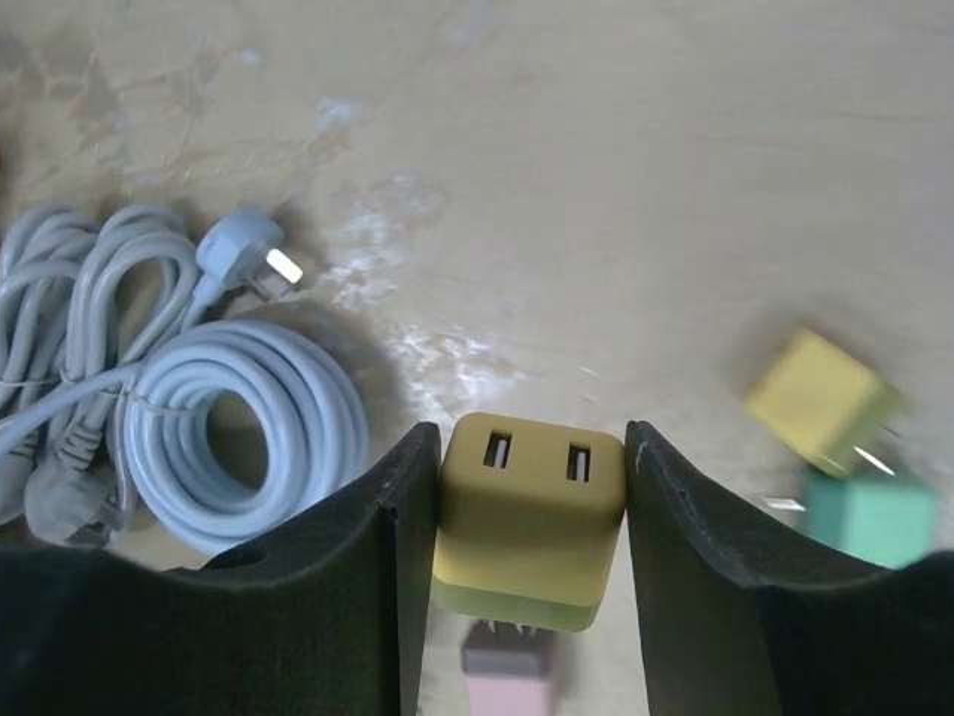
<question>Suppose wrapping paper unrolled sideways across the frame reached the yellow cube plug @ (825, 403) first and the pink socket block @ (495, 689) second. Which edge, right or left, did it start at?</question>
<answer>right</answer>
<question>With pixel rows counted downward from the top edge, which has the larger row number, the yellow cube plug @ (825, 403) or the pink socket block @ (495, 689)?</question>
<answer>the pink socket block</answer>
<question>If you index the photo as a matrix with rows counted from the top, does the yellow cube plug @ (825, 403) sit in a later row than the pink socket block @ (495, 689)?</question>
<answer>no</answer>
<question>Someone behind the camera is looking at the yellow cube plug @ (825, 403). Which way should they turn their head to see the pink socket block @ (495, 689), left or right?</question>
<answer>left</answer>
